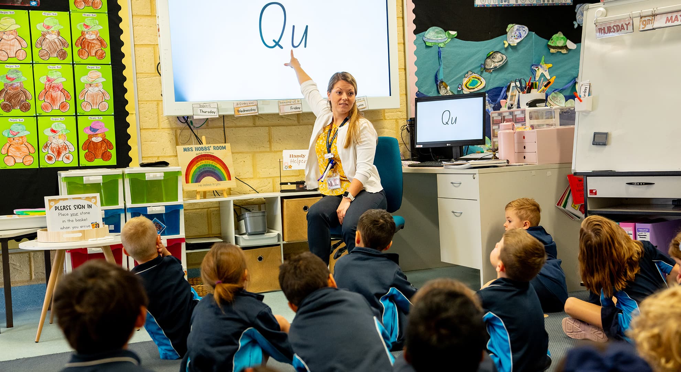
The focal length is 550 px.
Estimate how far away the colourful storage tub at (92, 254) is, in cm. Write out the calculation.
Endpoints: (66, 260), (122, 254)
Actual size ≈ 33.9 cm
Size in pixels = √((122 - 66)² + (260 - 254)²) = 56 px
Distance = focal length · actual size / size in pixels = 550 · 33.9 / 56 = 332.9 cm
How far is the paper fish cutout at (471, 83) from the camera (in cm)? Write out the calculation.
Endpoints: (461, 85), (485, 85)
Actual size ≈ 20.2 cm
Size in pixels = 485 - 461 = 24 px
Distance = focal length · actual size / size in pixels = 550 · 20.2 / 24 = 462.9 cm
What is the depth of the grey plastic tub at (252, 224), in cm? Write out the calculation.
Endpoints: (237, 221), (266, 221)
Actual size ≈ 18.9 cm
Size in pixels = 266 - 237 = 29 px
Distance = focal length · actual size / size in pixels = 550 · 18.9 / 29 = 358.4 cm
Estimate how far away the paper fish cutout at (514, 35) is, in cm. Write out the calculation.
Endpoints: (506, 31), (528, 31)
Actual size ≈ 19.1 cm
Size in pixels = 528 - 506 = 22 px
Distance = focal length · actual size / size in pixels = 550 · 19.1 / 22 = 477.5 cm
